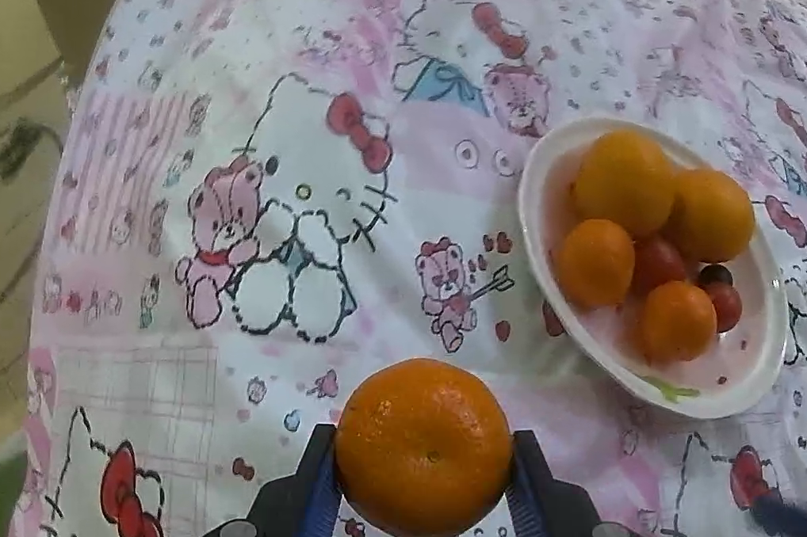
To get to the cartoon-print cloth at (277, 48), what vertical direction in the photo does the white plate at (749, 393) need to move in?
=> up
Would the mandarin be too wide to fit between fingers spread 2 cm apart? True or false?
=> true
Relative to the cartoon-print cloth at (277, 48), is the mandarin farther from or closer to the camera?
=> closer
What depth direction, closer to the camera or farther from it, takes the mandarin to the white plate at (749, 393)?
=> farther
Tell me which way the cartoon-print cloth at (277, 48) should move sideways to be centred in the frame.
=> right
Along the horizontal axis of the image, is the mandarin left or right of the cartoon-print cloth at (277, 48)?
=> right
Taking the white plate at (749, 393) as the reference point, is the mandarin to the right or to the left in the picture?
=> left
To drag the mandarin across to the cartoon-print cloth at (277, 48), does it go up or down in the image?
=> up
